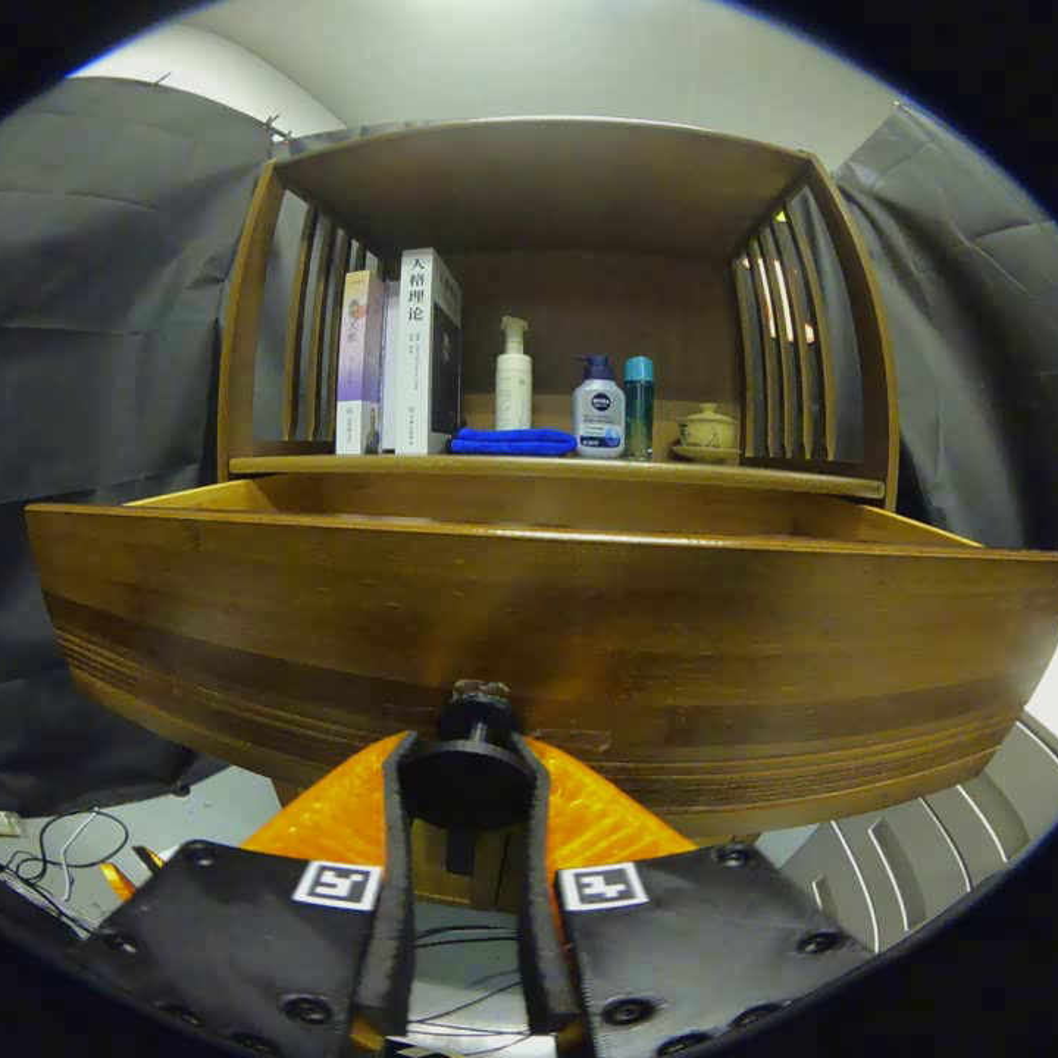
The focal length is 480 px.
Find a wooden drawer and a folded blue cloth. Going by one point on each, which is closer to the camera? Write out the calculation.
Wooden drawer: at (554, 632), depth ≈ 13.1 cm
Folded blue cloth: at (512, 438), depth ≈ 50.3 cm
Compare the depths: 13.1 < 50.3
Answer: wooden drawer
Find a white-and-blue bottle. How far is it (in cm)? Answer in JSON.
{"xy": [601, 410], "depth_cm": 52.6}
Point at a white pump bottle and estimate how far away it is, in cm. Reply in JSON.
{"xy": [515, 376], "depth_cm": 54.1}
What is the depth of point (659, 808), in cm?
14.4
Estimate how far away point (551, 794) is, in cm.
9.7
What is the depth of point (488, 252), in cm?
60.4
